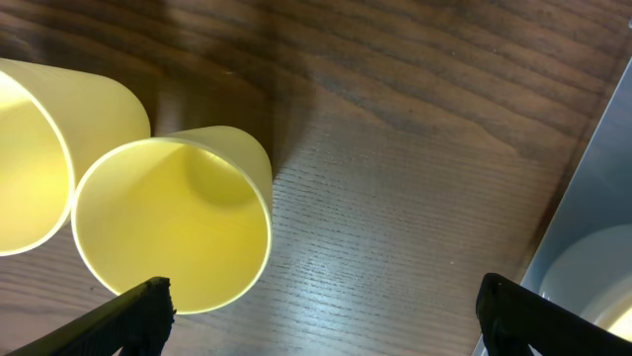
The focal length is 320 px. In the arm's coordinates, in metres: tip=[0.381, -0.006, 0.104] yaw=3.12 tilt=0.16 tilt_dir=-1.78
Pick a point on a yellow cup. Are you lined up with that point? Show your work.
Yellow cup: at (71, 114)
Spot straight below the gripper: (312, 177)
Error right in the image ≈ -0.092 m
Error up in the image ≈ 0.047 m
Image right, in the arm's axes = (cos(yaw), sin(yaw)) = (cos(3.12), sin(3.12)) = (-1.000, 0.022)
Image up, in the arm's axes = (-sin(yaw), cos(yaw)) = (-0.022, -1.000)
Move = error right × image right + error up × image up = -0.092 × (-1.000, 0.022) + 0.047 × (-0.022, -1.000) = (0.091, -0.049) m
Target = tip + move = (0.381, -0.006) + (0.091, -0.049) = (0.472, -0.055) m
Length of the move = √(0.091² + (-0.049)²) = 0.103 m
Lined up (within 0.02 m)? 0.103 ≥ 0.02, so no
